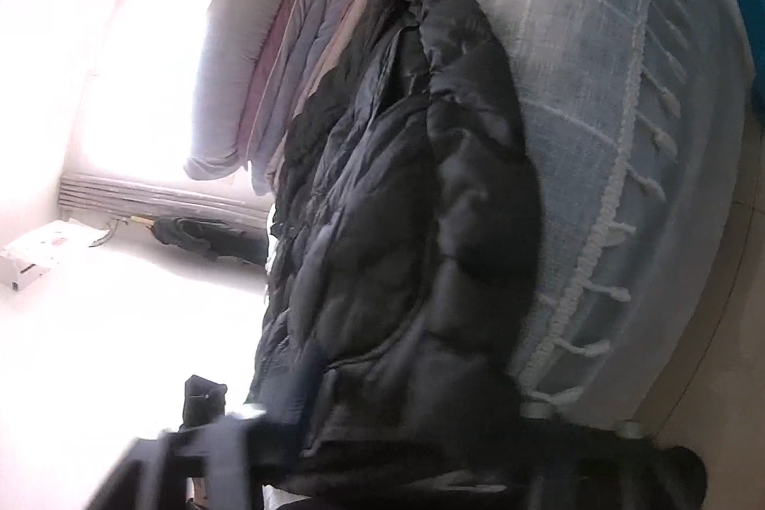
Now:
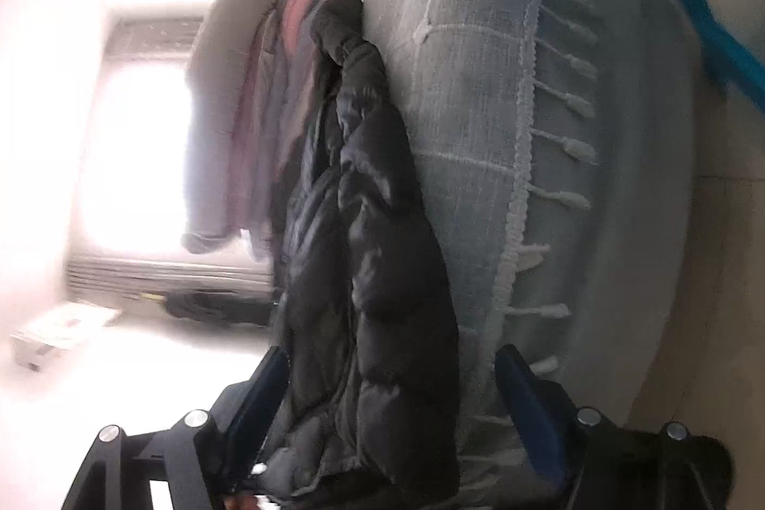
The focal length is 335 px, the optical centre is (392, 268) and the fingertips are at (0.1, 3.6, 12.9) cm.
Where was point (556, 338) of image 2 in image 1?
[610, 323]
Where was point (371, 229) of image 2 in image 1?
[478, 166]
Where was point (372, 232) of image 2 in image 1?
[479, 169]
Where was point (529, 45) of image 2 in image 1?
[640, 31]
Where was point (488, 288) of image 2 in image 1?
[574, 257]
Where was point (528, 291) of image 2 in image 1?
[600, 270]
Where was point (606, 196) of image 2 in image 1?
[673, 195]
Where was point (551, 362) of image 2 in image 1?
[604, 344]
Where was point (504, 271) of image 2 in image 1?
[592, 244]
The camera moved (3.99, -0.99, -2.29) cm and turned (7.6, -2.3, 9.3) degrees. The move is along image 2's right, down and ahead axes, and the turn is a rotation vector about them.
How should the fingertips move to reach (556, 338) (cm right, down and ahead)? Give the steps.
In image 1: (610, 323)
Lens distortion: too large to triangulate
Depth by eye ≈ 16.5 cm
Right of the camera ≈ 9.0 cm
Down from the camera ≈ 3.9 cm
Offset = (right, down, depth) - fingertips = (9.0, 3.9, 16.5) - (0.1, 3.6, 12.9) = (8.9, 0.3, 3.6) cm
Between the fingers? no
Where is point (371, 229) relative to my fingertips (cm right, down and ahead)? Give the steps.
In image 1: (478, 166)
Lens distortion: small
With the camera's turn undone = (478, 166) rotated by (-7.6, 2.3, -9.3) degrees = (476, 199)
Parallax in x = 476 - 371 = 105 px
Pixels from centre = 476 - 392 = 84 px
Depth = (focal length × move right - pixels from centre × move ahead) / parallax = (335 × 3.99 - 84 × (-2.29)) / 105 = (1336.65 - (-192.36)) / 105 = 1529.01 / 105 = 14.6 cm
Right of the camera = (x - centre x) × depth / focal length = (371 - 392) × 14.6 / 335 = -0.9 cm
Down from the camera = (y - centre y) × depth / focal length = (229 - 268) × 14.6 / 335 = -1.7 cm
Offset = (right, down, depth) - fingertips = (-0.9, -1.7, 14.6) - (0.1, 3.6, 12.9) = (-1.0, -5.3, 1.7) cm
Between the fingers? no
